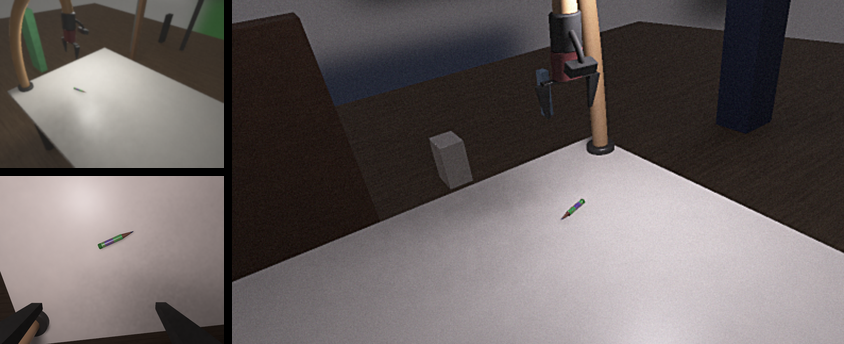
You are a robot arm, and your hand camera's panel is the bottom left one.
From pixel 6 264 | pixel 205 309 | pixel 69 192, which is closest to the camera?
pixel 69 192

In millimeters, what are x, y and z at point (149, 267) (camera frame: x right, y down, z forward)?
(103, 22, 394)

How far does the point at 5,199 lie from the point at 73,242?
179 mm

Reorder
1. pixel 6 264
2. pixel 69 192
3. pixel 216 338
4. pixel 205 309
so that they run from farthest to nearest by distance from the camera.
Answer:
pixel 216 338, pixel 205 309, pixel 6 264, pixel 69 192

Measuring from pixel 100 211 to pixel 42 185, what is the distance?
0.469 ft

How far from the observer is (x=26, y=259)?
1.233 ft

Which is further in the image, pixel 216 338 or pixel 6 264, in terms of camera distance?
pixel 216 338

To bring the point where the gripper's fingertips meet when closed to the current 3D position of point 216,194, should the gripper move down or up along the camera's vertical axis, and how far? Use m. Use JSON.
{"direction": "up", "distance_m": 0.197}

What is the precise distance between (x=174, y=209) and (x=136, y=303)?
0.278 metres

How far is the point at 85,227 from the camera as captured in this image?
0.355 meters

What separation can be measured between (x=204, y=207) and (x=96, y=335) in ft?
1.562

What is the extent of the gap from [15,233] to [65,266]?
14.5 centimetres

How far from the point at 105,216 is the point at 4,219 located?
0.798 ft

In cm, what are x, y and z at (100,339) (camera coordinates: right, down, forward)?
(-11.2, 80.7, 144.3)

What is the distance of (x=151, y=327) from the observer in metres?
0.457

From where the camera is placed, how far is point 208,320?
456mm

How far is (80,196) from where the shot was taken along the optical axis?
13.13 inches

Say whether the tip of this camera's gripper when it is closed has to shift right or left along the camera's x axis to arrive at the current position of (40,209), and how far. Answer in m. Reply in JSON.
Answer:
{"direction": "left", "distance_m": 0.160}

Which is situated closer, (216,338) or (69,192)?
(69,192)

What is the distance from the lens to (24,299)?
1.350 ft

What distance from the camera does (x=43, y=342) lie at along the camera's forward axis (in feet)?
1.515

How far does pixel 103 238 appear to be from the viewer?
0.365 m

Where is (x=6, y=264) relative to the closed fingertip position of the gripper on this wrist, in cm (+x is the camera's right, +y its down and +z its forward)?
(-27.0, -3.0, 25.1)

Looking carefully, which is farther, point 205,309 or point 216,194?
point 205,309

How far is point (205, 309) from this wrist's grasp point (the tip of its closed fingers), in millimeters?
451

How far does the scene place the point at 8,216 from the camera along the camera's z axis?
34.2 cm

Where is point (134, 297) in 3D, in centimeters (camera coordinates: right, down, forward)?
(6.7, 11.2, 42.2)
